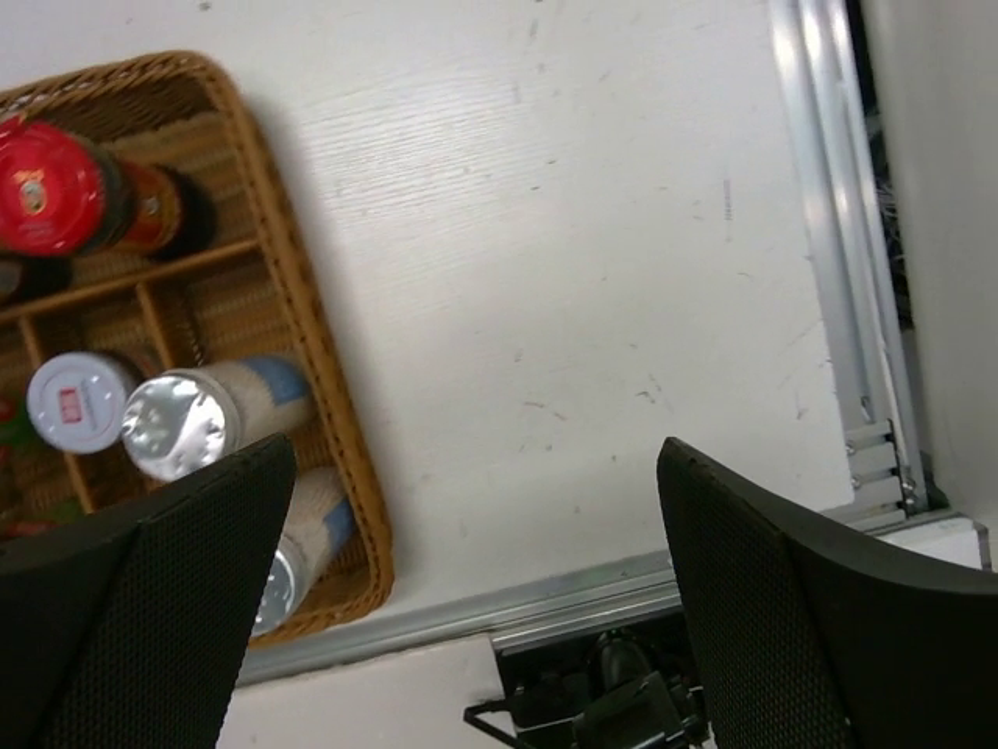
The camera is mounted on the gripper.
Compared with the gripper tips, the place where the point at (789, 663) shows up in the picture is lower.
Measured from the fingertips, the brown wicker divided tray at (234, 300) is 14.6 in away.
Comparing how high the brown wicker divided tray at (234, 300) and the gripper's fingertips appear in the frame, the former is higher.
